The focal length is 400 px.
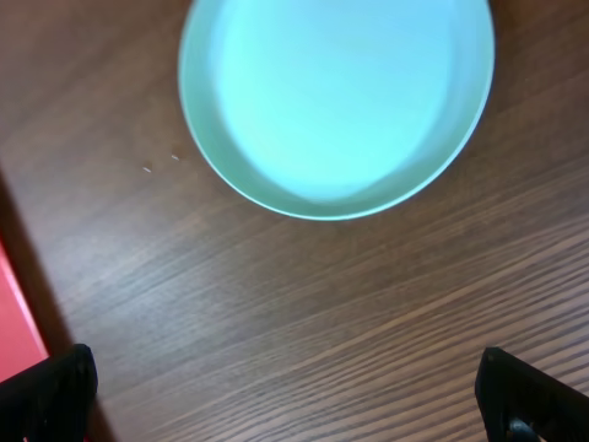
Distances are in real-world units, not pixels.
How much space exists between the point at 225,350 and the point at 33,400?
23.0cm

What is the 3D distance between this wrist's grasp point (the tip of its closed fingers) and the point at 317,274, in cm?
18.0

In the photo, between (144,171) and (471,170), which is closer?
(471,170)

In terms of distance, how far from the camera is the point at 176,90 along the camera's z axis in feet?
0.948

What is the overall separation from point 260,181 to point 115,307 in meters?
0.159

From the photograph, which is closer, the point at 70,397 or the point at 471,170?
the point at 70,397

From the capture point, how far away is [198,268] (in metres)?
0.293

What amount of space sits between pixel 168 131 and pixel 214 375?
184 mm

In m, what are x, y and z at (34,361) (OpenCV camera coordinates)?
(-0.221, 0.119, 0.331)

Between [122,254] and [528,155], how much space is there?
11.44 inches

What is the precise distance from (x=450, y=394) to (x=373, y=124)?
0.181 meters

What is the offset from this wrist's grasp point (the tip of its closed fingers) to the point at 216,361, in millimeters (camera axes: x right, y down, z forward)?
(-56, 70, 200)

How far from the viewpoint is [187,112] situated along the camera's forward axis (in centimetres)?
25.6

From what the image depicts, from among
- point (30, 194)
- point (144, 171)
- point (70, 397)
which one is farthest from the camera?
point (30, 194)

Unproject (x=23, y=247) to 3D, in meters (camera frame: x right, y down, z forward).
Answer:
(-0.229, 0.022, 0.329)

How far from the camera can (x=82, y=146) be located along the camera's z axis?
0.310 m

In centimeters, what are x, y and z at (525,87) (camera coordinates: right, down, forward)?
(13.8, -7.9, 23.8)

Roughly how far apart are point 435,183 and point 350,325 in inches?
4.29

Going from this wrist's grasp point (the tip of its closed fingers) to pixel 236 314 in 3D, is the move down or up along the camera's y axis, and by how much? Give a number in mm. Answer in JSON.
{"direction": "down", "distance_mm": 34}

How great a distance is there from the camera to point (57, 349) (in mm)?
327

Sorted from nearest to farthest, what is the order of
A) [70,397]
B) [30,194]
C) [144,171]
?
[70,397]
[144,171]
[30,194]

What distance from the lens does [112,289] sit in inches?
12.26

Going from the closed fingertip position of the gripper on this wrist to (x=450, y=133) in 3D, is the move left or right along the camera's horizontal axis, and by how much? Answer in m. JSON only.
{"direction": "right", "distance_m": 0.092}

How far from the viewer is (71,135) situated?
0.311m

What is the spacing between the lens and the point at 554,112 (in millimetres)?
236

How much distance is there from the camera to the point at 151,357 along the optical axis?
30.7 cm

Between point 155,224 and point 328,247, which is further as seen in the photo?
point 155,224
